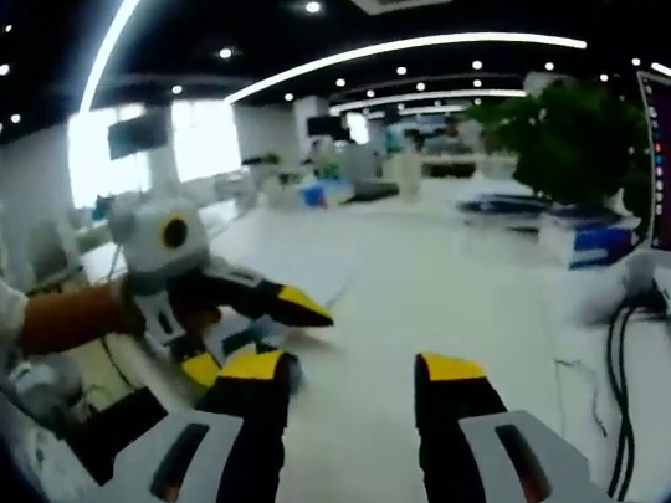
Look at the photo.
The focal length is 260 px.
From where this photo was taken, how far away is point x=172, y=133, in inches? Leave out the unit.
146.9

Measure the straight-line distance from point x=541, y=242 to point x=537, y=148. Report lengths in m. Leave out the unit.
0.138

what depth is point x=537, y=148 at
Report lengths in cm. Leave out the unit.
26.7

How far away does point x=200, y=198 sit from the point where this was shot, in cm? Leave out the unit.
432.8

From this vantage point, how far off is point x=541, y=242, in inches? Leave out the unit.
11.9

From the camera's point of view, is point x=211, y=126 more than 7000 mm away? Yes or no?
no

